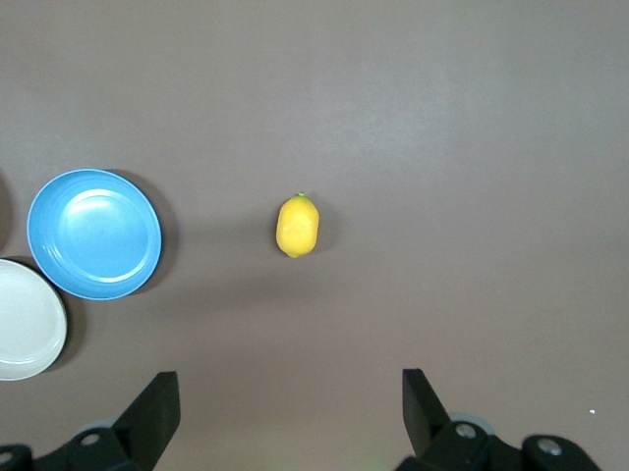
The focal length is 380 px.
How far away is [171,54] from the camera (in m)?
0.533

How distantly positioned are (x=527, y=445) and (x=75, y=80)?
0.658 meters

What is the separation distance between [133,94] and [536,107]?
1.901 feet

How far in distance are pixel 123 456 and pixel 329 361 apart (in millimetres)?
544

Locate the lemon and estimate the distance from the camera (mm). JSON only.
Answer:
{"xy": [296, 226], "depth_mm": 513}

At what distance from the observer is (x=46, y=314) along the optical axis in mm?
589

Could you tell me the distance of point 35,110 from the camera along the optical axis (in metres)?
0.547

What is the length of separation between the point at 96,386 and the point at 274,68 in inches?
22.80

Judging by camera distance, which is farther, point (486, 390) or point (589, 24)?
point (486, 390)

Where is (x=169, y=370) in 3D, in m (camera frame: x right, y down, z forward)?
(-0.240, 0.217, 0.616)

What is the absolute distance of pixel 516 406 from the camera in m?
0.624

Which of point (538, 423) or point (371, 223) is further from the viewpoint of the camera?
point (538, 423)

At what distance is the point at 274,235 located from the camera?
1.893 feet

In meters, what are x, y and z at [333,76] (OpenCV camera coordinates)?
(0.024, -0.228, 0.536)

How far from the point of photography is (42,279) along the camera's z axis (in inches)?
22.63

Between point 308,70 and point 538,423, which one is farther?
point 538,423

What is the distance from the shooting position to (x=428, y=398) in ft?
0.405

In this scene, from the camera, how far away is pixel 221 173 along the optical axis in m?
0.561
